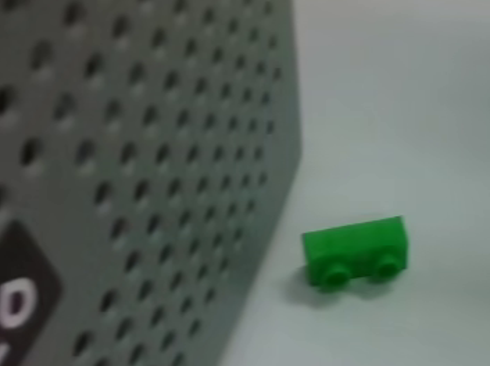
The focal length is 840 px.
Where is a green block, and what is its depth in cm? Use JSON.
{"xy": [356, 253], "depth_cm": 25.2}
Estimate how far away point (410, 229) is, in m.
0.274
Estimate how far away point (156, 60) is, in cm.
16.0
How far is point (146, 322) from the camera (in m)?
0.181
